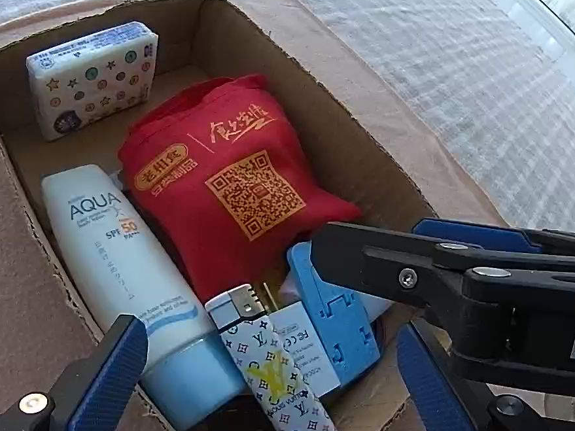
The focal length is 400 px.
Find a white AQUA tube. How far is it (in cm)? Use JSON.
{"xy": [114, 263], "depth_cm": 16.7}
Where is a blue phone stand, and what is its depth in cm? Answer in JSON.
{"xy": [336, 316], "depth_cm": 19.8}
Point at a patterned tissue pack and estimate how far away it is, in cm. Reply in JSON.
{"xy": [94, 80], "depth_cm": 19.9}
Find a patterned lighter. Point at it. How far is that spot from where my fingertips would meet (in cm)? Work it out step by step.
Where the fingertips would meet: pixel (272, 317), depth: about 13.1 cm
Patterned lighter: pixel (277, 381), depth: about 15.8 cm
Forward = object depth - fingertip depth = 15.8 - 13.1 = 2.7 cm
Right of the fingertips: about 0.2 cm
Down from the fingertips: about 3.6 cm
Straight-line distance = sqrt(forward^2 + right^2 + down^2) = sqrt(2.7^2 + 0.2^2 + 3.6^2) = 4.5 cm
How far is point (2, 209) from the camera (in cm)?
19.2
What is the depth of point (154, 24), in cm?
23.6
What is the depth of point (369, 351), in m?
0.204
